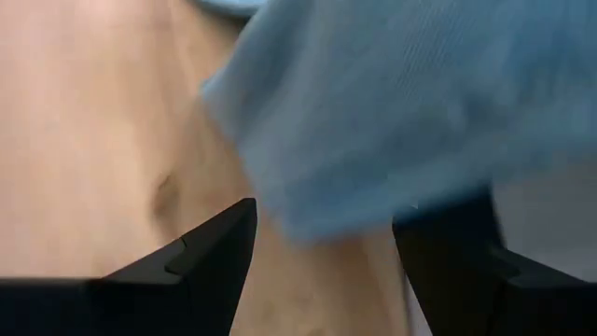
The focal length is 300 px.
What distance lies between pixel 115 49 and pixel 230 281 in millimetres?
159

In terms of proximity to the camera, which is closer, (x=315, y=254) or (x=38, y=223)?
(x=38, y=223)

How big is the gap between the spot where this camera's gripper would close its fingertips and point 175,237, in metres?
0.089

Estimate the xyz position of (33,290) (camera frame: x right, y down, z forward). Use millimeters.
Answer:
(-30, 14, 35)

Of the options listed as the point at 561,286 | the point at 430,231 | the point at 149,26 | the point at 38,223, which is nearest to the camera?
the point at 561,286

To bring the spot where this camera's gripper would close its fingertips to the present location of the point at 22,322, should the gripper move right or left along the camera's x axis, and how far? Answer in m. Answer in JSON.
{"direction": "left", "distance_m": 0.044}

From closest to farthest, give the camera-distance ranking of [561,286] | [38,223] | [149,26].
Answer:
[561,286]
[38,223]
[149,26]

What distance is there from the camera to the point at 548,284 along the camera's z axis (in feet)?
0.184

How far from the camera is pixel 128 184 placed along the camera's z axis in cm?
15.9

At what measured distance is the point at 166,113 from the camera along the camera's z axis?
175mm

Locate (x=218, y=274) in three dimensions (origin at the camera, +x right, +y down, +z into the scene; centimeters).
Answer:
(-1.9, 2.5, 7.2)

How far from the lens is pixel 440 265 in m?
0.079

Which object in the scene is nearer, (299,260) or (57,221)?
(57,221)

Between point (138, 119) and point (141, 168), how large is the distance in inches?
1.10

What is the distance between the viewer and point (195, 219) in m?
0.165

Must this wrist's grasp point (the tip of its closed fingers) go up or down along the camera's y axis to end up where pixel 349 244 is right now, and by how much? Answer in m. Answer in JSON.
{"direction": "down", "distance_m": 0.036}

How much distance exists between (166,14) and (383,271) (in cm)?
23.4

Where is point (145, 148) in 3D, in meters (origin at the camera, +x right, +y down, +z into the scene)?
(-0.082, -0.011, 0.164)

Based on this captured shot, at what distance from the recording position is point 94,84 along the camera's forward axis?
161 millimetres

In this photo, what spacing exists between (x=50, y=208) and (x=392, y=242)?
0.221 m

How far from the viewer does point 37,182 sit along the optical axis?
0.462ft

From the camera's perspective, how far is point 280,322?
17.6 centimetres

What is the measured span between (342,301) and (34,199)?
179mm

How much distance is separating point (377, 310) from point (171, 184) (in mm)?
162

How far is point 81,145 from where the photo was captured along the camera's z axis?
15.4cm

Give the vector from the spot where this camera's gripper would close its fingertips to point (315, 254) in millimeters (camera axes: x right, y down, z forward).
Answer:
(2, 38, 92)
